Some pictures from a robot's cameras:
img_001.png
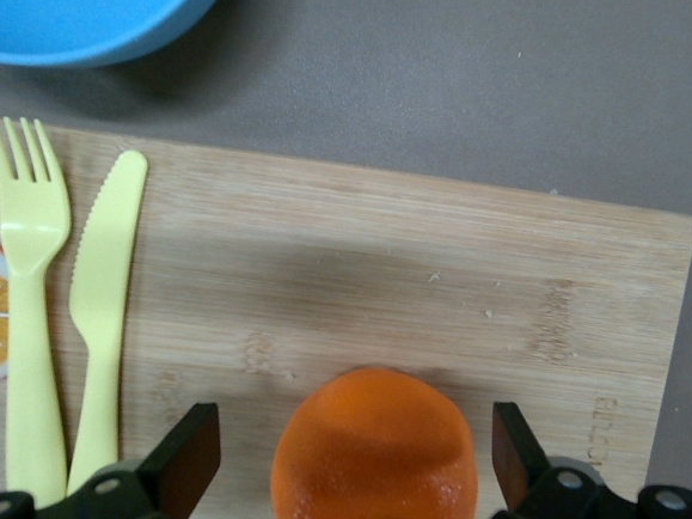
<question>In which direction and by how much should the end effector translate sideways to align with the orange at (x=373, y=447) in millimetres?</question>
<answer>right 6</answer>
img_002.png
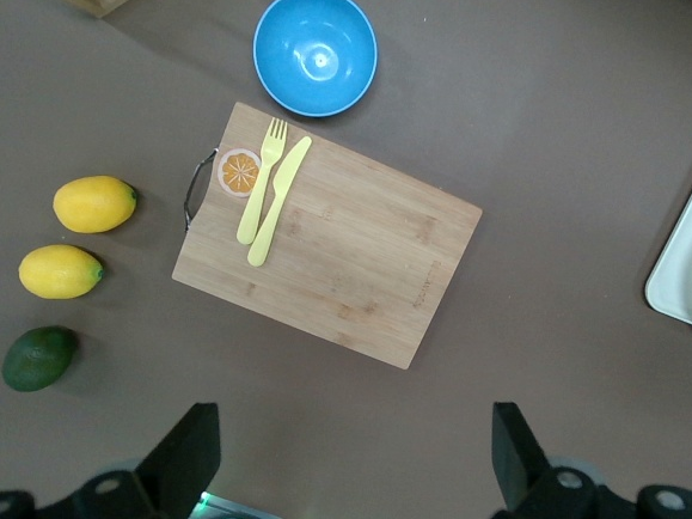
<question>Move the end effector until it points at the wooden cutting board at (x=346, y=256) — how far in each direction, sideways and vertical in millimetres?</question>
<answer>left 42 and up 1</answer>
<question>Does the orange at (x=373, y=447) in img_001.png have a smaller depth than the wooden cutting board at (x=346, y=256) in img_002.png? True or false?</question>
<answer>true</answer>
